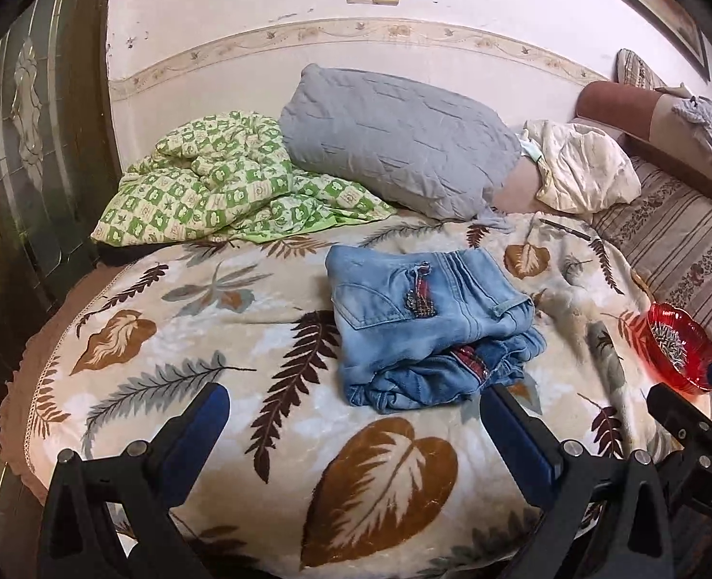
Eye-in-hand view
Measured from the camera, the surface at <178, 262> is 498 millimeters away.
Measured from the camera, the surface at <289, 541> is 165 millimeters away.
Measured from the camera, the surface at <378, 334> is 283 millimeters away.
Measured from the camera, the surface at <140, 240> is 500 millimeters away.
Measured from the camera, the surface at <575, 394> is 256 millimeters away.
